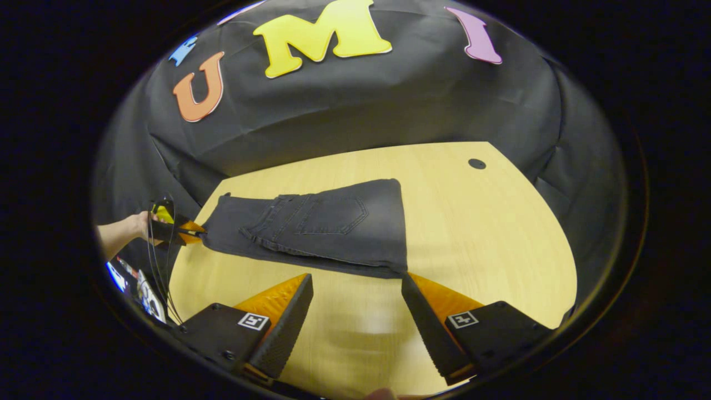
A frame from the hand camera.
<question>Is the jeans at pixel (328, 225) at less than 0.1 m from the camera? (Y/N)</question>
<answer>N</answer>
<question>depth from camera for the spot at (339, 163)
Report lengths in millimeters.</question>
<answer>Looking through the camera, the spot at (339, 163) is about 520 mm away.</answer>
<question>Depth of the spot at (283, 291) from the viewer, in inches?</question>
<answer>The depth of the spot at (283, 291) is 4.3 in.</answer>
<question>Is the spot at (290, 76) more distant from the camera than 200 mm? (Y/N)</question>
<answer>Y</answer>
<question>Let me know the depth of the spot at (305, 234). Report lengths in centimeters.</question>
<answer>The range from the camera to the spot at (305, 234) is 30.1 cm.</answer>
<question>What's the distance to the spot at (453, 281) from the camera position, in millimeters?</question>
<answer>The spot at (453, 281) has a depth from the camera of 219 mm.</answer>
